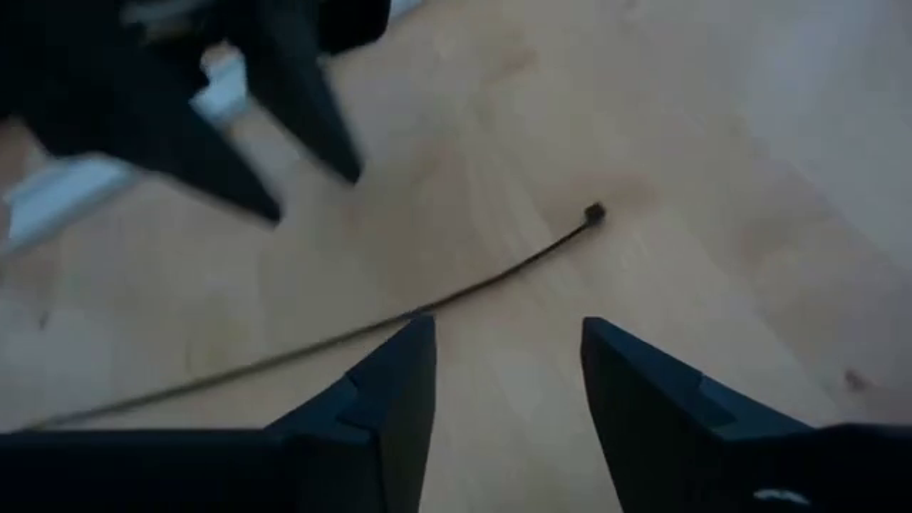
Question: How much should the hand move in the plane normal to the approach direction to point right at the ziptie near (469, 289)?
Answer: 0.3 inches to the left, then 0.9 inches down

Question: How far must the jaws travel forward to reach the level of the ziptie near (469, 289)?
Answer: 3.0 inches

